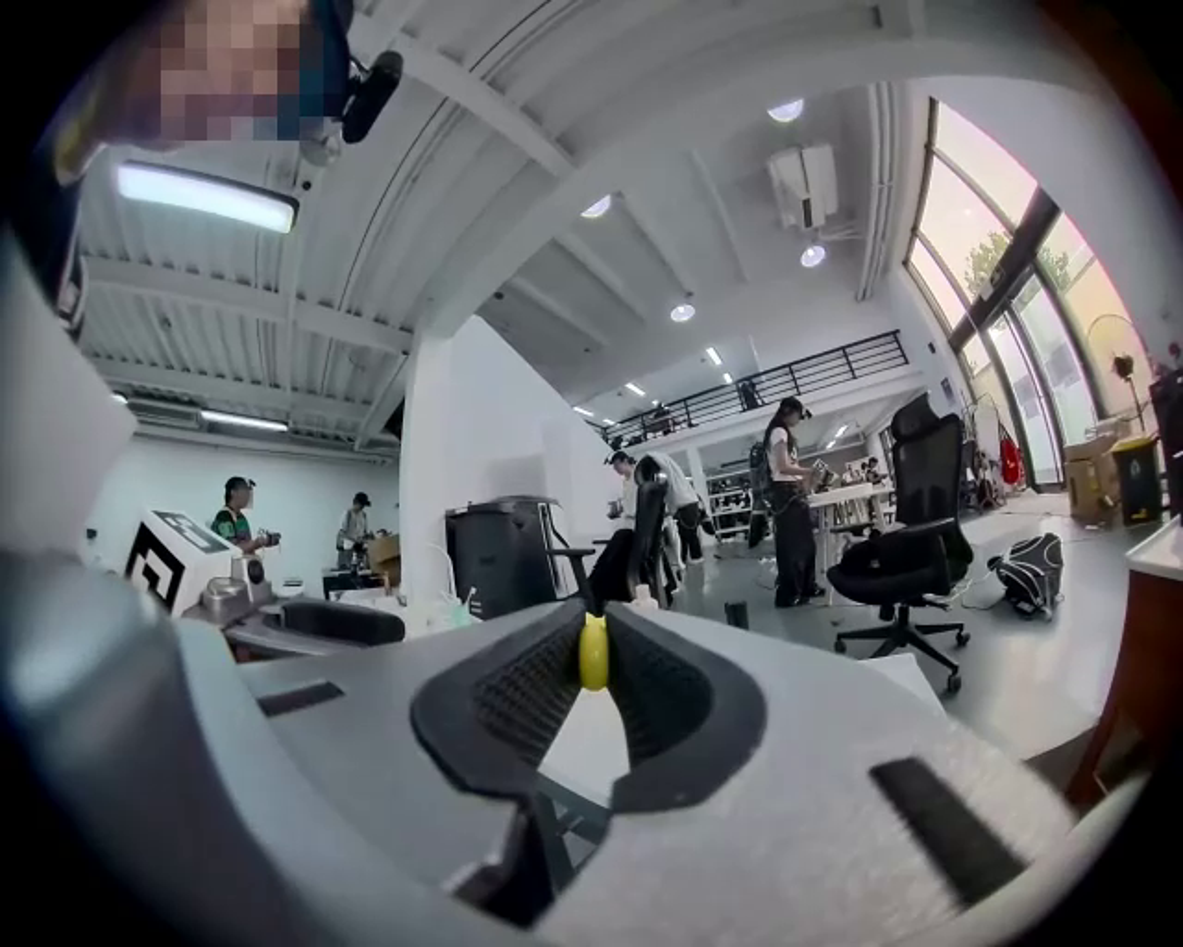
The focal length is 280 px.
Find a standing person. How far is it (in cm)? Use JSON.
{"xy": [793, 498], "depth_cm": 185.1}
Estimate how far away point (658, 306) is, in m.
6.199
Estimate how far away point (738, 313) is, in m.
5.423
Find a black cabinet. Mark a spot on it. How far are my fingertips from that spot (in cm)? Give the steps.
Where the fingertips would meet: pixel (580, 591), depth ≈ 10.7 cm
Black cabinet: pixel (496, 550), depth ≈ 148.9 cm
Ahead = object depth − fingertip depth = 148.9 − 10.7 = 138.2 cm
Right of the fingertips ≈ -57.1 cm
Down from the fingertips ≈ 45.5 cm
Straight-line distance = √(ahead² + right² + down²) = √(138.2² + (-57.1)² + 45.5²) = 156.3 cm
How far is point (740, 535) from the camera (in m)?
5.834
